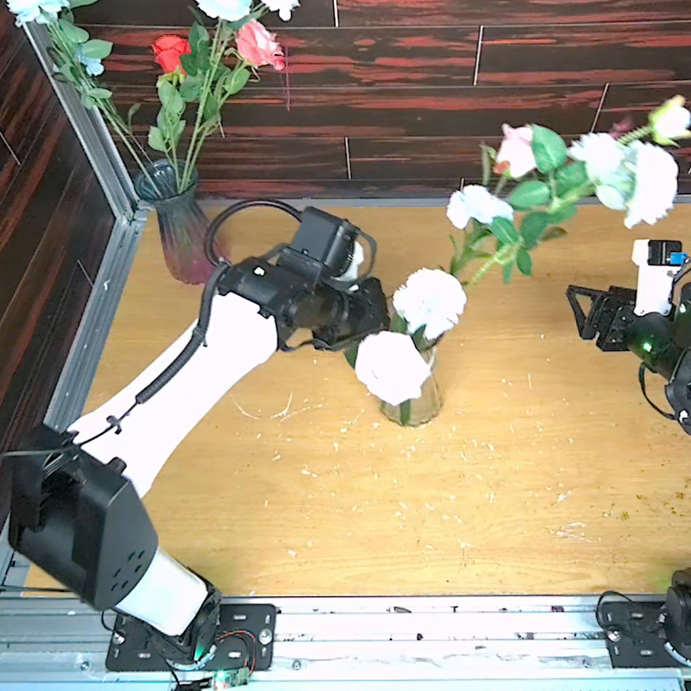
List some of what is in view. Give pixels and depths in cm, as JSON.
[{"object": "red pink white rose bouquet", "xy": [230, 37], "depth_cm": 85.9}]
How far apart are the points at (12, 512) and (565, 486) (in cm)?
69.5
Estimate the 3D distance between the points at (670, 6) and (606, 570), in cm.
82.1
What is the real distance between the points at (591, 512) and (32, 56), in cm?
109.1
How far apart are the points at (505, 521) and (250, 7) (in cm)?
78.9
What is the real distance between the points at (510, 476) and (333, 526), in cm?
26.2
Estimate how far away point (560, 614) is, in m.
0.784
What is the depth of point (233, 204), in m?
0.757
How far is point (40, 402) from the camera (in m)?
0.968
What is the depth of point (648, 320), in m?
0.719
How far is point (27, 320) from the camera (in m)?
0.939
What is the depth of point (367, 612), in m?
0.784
